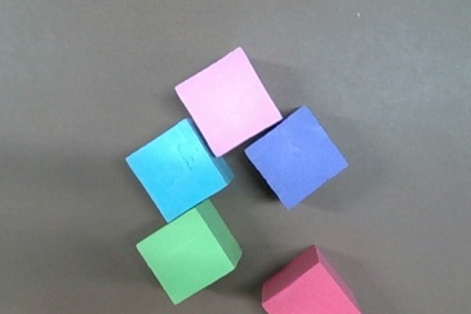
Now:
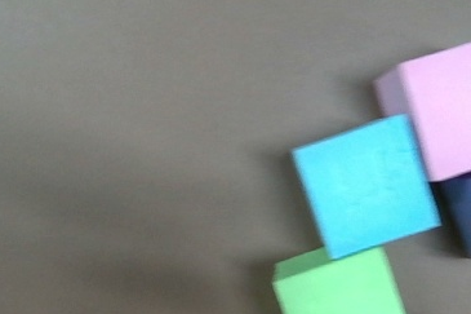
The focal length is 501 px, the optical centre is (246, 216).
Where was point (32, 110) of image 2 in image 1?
out of view
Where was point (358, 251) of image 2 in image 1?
[181, 213]
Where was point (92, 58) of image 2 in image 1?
out of view
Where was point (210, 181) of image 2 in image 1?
[97, 186]
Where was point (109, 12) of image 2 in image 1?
out of view
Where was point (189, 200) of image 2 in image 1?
[86, 202]
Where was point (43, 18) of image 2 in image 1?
out of view
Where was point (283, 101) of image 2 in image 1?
[129, 120]
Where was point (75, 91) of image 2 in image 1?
out of view
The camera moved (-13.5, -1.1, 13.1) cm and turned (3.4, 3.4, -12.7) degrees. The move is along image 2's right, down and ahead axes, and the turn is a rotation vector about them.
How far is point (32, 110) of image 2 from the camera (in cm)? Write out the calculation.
In image 1: out of view, so can't triangulate
Depth ≈ 32.2 cm
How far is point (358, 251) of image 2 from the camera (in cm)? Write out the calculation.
In image 1: (181, 213)
Lens distortion: small
Corrected for the turn = (181, 213) rotated by (-3.4, -3.4, 12.7) degrees = (150, 225)
Shift in x = 150 - 358 = -208 px
Pixels from centre = 150 - 246 = -96 px
Depth = (focal length × move right - pixels from centre × move ahead) / shift = (501 × (-13.5) - (-96) × 13.1) / (-208) = (-6763.5 - (-1257.6)) / (-208) = -5505.9 / (-208) = 26.5 cm
